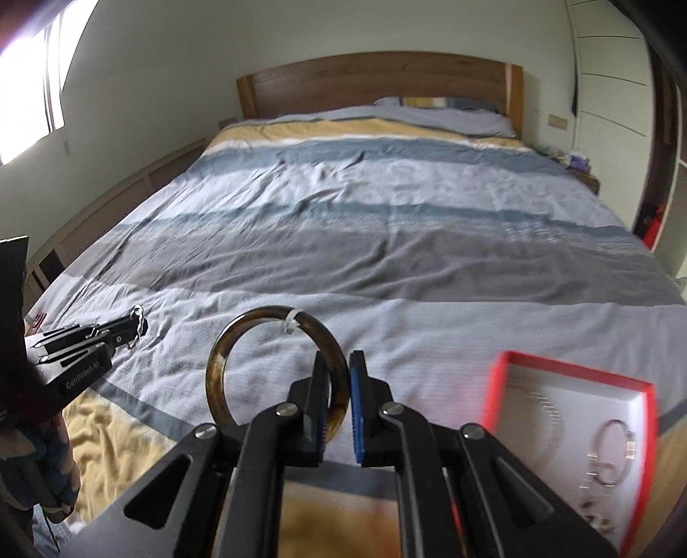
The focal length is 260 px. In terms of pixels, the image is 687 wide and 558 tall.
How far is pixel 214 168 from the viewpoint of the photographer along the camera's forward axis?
0.940 metres

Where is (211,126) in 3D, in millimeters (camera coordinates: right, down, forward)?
(-1012, -1279, 1599)

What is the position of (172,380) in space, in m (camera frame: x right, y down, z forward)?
(-0.181, 0.099, 0.231)

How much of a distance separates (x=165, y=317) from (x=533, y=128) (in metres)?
2.066

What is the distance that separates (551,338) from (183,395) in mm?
387

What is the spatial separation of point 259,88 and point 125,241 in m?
1.467

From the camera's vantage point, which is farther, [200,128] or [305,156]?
[200,128]

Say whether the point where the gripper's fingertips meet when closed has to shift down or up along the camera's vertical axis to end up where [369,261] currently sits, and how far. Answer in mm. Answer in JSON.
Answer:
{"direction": "up", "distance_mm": 73}

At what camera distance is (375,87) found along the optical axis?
1.226m

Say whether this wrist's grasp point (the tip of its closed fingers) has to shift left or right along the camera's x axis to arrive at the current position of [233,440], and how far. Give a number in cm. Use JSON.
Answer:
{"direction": "left", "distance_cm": 3.3}

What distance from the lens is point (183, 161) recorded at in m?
1.552

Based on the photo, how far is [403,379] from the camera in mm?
217

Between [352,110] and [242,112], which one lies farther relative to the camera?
[242,112]

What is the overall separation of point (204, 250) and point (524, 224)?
579 mm

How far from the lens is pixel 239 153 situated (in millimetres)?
1031

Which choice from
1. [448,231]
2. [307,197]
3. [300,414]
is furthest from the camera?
[307,197]

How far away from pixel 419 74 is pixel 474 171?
1070mm

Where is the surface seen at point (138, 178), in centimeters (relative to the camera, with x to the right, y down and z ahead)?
(-126.4, -69.8, 118.9)

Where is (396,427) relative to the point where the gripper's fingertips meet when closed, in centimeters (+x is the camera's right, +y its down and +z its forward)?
(1.6, 0.5, -5.8)

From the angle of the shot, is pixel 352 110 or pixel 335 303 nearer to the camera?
pixel 335 303

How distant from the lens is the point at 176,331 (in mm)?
282

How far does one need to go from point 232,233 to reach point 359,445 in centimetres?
45.6

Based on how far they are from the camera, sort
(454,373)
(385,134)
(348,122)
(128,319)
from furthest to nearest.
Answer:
(348,122)
(385,134)
(454,373)
(128,319)

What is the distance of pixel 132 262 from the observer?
1.423 ft

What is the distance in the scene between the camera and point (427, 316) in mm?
266

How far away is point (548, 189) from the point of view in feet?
1.706

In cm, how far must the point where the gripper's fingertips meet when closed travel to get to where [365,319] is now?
14.6
